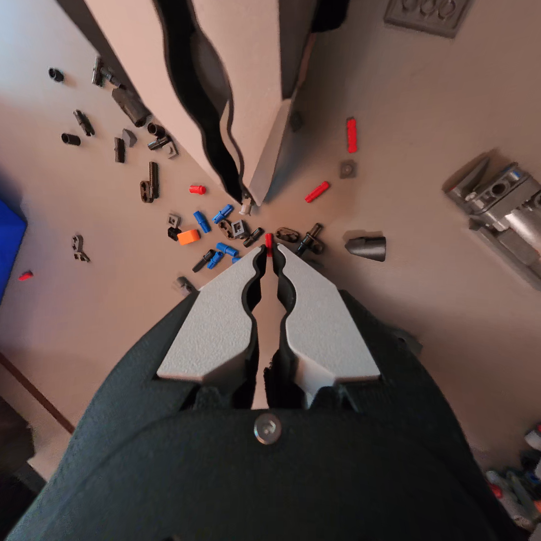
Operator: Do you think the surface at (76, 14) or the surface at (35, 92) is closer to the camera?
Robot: surface at (76, 14)
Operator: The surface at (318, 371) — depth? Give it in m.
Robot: 0.065
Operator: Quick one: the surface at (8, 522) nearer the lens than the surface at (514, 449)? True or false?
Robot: False.
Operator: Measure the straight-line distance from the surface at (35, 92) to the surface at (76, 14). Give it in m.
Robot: 0.148
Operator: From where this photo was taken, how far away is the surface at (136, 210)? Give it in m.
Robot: 0.172
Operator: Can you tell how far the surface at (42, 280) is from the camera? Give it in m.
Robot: 0.222
